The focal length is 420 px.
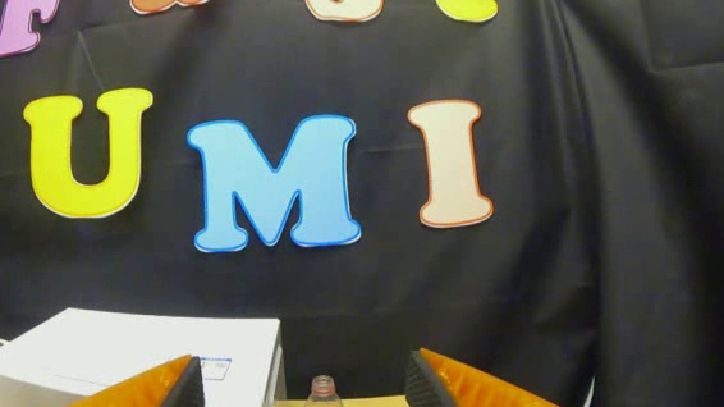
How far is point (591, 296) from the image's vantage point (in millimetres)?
793

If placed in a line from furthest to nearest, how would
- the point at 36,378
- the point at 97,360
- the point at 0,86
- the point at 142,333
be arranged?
1. the point at 0,86
2. the point at 142,333
3. the point at 97,360
4. the point at 36,378

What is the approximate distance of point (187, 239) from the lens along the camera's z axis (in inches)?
30.33

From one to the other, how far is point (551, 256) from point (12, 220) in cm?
122.3

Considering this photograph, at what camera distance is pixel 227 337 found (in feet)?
1.77

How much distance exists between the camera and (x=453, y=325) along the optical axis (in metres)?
0.84

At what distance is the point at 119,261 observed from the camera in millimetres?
743

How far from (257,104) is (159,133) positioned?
0.22 meters

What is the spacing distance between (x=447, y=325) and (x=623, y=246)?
1.370 feet

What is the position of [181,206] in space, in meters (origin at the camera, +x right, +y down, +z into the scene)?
(-0.362, 0.009, 0.767)

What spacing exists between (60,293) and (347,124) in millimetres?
766

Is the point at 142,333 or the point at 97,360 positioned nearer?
the point at 97,360

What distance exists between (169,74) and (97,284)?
541mm

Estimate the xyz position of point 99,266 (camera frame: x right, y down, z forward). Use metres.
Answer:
(-0.552, 0.161, 0.733)

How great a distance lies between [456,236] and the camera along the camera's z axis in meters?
0.84

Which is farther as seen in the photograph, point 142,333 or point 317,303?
point 317,303

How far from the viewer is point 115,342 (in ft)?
1.56

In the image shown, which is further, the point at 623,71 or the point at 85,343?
the point at 623,71

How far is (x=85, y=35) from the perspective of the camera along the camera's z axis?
2.325 ft

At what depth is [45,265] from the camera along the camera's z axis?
0.70 metres

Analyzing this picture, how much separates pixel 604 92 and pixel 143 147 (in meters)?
0.99

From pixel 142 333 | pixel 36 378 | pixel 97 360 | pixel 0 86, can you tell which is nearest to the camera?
pixel 36 378

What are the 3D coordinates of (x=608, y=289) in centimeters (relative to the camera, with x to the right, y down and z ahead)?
(51.4, 20.1, 72.0)
